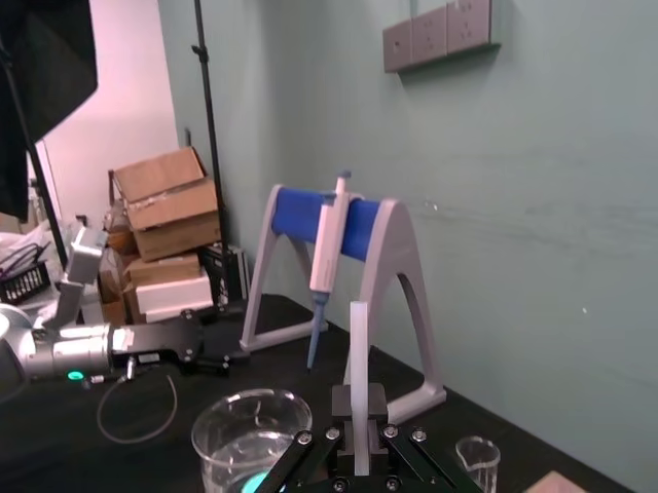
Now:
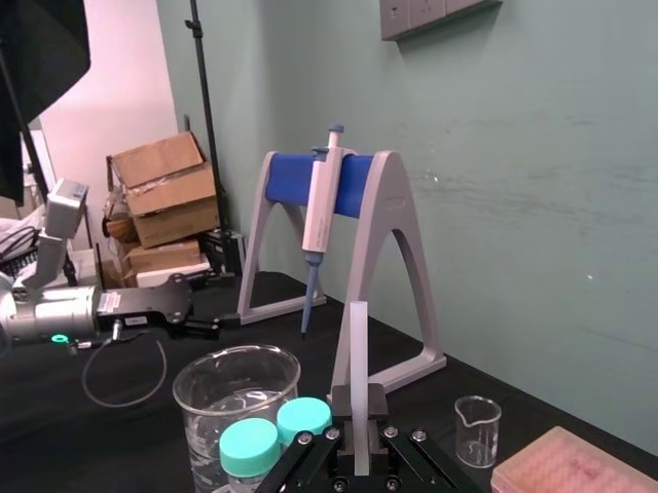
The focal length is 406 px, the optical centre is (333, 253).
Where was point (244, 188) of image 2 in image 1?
[244, 204]
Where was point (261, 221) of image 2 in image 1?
[267, 252]
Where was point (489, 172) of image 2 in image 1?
[488, 204]
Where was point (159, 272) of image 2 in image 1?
[159, 286]
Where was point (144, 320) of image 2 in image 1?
[156, 358]
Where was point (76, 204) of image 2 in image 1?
[99, 253]
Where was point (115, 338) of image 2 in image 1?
[129, 376]
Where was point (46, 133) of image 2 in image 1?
[47, 142]
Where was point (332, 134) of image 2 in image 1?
[340, 179]
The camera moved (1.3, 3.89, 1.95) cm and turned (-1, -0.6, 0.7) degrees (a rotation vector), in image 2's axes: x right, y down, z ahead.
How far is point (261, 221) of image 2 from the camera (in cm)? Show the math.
Same point in image 1: (267, 252)
Lens distortion: small
Without the rotation = (267, 252) rotated by (1, 0.6, -0.7) degrees = (271, 246)
Shift in y = 246 − 221 = 25 px
Pixels from centre = 246 − 253 = -7 px
Depth = (focal length × move down − pixels from centre × move ahead) / shift = (406 × 3.89 − (-7) × 1.95) / 25 = (1579.34 − (-13.65)) / 25 = 1592.99 / 25 = 63.7 cm
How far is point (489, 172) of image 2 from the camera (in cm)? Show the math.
Same point in image 1: (488, 204)
Lens distortion: small
Without the rotation = (488, 204) rotated by (1, 0.6, -0.7) degrees = (493, 195)
Shift in y = 195 − 172 = 23 px
Pixels from centre = 195 − 253 = -58 px
Depth = (focal length × move down − pixels from centre × move ahead) / shift = (406 × 3.89 − (-58) × 1.95) / 23 = (1579.34 − (-113.1)) / 23 = 1692.44 / 23 = 73.6 cm
